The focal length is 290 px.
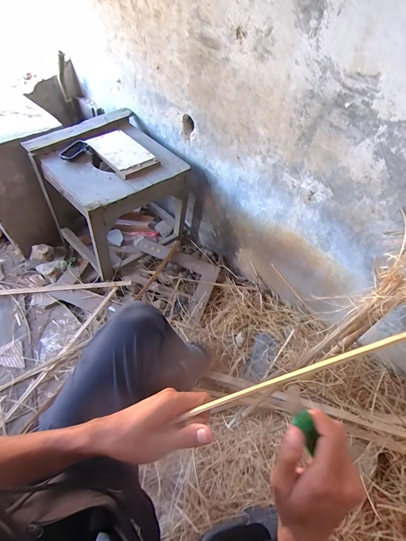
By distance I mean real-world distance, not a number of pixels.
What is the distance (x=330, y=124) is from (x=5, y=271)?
128.2 centimetres

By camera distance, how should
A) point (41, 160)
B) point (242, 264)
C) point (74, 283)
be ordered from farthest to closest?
point (242, 264)
point (74, 283)
point (41, 160)

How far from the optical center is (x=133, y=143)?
1.03 m

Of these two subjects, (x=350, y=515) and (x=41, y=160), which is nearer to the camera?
(x=350, y=515)

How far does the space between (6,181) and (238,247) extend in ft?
3.03

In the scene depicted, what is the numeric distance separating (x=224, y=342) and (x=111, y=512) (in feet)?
2.31

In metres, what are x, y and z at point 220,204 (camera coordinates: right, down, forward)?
(0.069, -0.261, 1.134)

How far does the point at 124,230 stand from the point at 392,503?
1.37m

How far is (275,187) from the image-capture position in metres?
0.91

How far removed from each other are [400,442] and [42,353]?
3.715 feet

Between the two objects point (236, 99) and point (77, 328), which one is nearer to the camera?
point (236, 99)

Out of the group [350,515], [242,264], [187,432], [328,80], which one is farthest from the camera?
[242,264]

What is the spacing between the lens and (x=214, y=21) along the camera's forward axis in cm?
76.3

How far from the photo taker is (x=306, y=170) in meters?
0.81

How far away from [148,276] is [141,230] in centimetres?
33.4

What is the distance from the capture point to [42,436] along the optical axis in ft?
1.19

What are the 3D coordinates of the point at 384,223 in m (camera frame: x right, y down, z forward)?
(0.471, -0.124, 0.742)

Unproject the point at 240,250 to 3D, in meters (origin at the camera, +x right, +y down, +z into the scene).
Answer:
(0.160, -0.085, 1.219)

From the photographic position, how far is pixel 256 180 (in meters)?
0.95

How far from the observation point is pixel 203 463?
809mm

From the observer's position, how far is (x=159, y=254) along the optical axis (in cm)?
123.2

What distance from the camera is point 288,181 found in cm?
87.3

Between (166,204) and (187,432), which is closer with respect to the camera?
(187,432)
